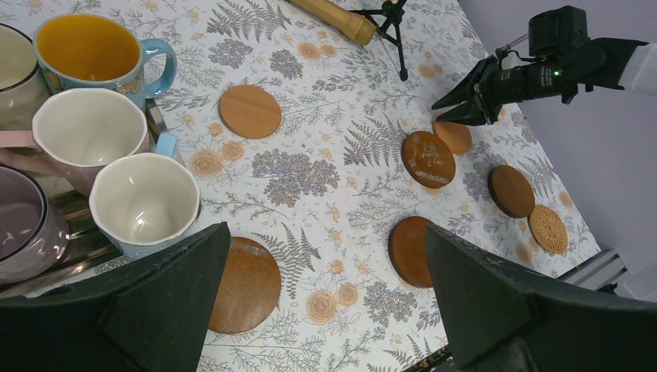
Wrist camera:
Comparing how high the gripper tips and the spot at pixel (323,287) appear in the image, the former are higher.
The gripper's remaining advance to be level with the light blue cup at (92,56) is 26 cm.
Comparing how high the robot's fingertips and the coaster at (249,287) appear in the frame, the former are higher.
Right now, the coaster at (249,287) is 27 cm from the gripper tips.
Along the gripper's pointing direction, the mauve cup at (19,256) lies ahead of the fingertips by 5 cm.
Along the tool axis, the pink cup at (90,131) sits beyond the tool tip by 18 cm.
